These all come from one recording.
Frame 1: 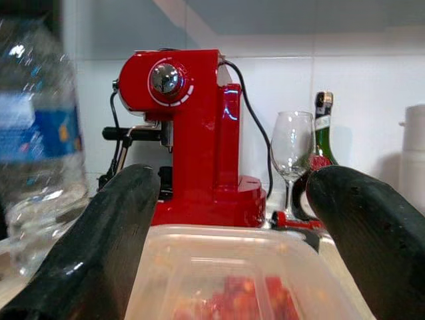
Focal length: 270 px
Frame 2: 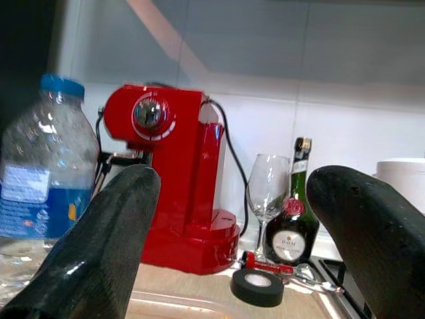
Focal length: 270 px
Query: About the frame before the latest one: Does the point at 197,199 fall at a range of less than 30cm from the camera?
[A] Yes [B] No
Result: [B]
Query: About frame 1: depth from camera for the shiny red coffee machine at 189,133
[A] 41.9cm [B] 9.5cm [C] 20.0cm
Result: [A]
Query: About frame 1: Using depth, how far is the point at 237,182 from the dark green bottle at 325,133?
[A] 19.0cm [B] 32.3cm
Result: [A]
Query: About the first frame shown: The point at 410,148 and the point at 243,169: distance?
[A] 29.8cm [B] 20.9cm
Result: [A]
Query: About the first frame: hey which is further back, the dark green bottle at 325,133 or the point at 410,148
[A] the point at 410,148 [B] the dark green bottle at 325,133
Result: [B]
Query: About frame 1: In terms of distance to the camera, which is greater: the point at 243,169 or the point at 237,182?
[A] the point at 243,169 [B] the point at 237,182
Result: [A]
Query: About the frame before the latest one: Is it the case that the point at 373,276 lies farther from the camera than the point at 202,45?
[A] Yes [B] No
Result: [B]
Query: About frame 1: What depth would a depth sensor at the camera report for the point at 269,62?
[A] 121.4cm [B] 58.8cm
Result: [B]
